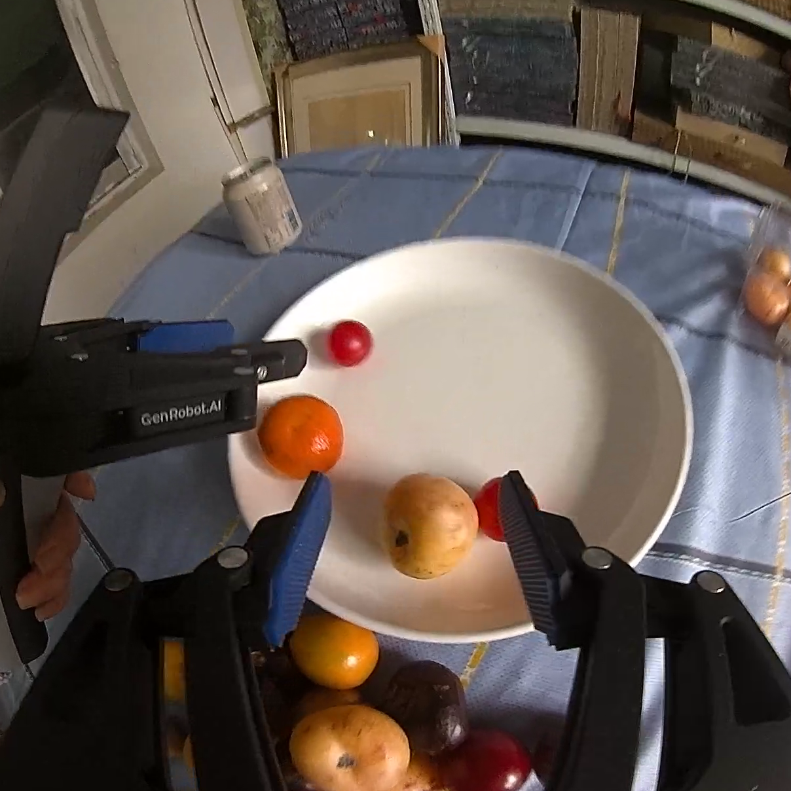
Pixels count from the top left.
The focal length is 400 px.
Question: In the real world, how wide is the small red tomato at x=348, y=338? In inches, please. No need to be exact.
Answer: 1 inch

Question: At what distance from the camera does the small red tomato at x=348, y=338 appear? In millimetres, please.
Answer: The depth is 243 millimetres.

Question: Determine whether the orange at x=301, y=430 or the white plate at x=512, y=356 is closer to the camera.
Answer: Should be the orange.

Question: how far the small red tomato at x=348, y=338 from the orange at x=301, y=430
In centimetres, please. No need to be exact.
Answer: Just about 7 centimetres.

